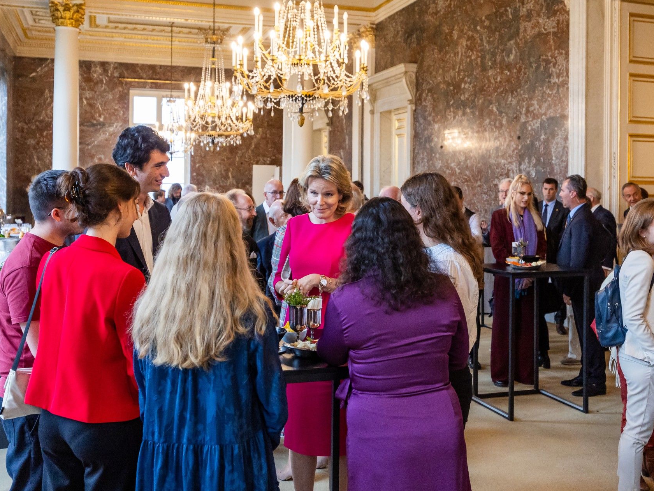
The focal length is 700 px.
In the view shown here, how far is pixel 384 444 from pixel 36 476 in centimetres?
148

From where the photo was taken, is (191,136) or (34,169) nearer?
(191,136)

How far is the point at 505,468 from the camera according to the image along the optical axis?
4.19 m

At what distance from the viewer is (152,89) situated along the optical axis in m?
18.1

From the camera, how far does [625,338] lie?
11.7 feet

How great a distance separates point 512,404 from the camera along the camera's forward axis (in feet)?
16.6

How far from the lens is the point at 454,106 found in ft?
35.0

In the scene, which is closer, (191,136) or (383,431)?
(383,431)

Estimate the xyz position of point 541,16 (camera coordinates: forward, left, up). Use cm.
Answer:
(866, -269, 286)

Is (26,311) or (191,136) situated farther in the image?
(191,136)

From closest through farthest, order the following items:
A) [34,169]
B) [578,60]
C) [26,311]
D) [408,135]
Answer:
[26,311]
[578,60]
[408,135]
[34,169]

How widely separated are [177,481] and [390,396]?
0.74 meters

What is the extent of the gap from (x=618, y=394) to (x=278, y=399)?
14.7 ft

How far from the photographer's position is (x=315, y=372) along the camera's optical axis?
256 cm

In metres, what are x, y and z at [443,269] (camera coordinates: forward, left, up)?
(3.13, -0.53, -0.11)

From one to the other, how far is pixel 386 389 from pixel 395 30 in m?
11.2

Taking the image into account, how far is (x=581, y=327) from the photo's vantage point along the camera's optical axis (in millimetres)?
6179

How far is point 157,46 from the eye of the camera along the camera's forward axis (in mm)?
17917

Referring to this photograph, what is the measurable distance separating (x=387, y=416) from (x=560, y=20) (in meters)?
7.33

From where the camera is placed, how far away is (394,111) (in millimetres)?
12963

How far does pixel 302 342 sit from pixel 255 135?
16.6 metres

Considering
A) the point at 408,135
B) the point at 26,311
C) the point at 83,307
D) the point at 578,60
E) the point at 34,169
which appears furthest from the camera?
the point at 34,169

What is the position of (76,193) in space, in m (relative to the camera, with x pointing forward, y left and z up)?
(2.35, 0.83, 0.17)
